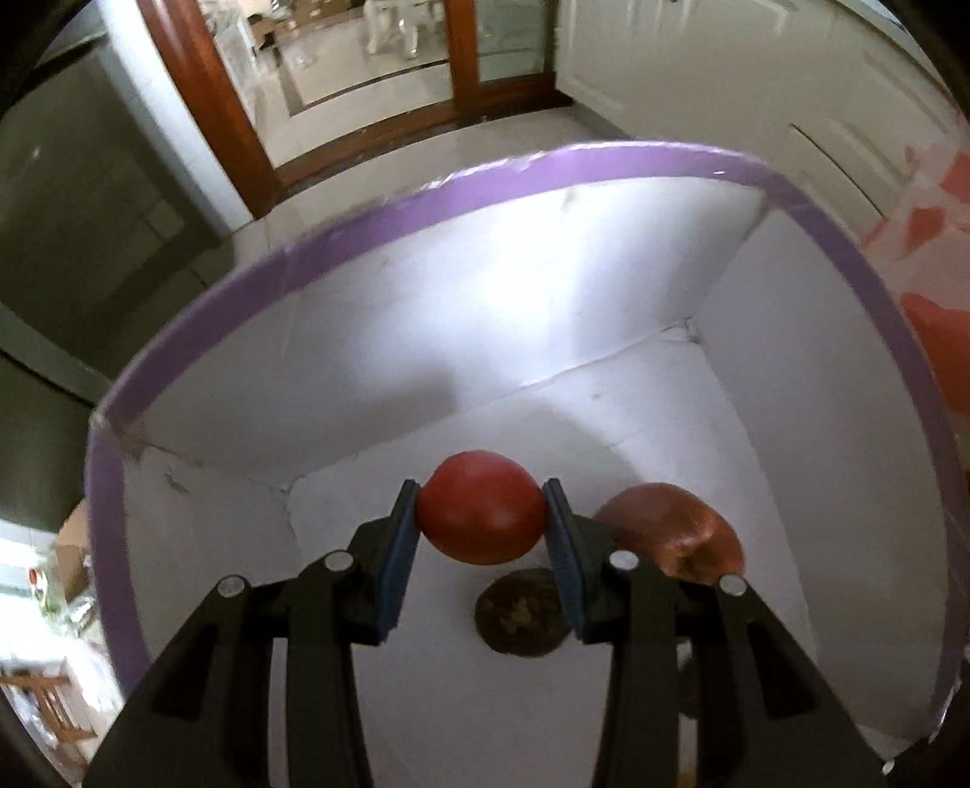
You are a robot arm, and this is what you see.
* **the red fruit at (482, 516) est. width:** 4 cm
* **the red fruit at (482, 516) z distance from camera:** 10 cm
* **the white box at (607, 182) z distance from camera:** 9 cm
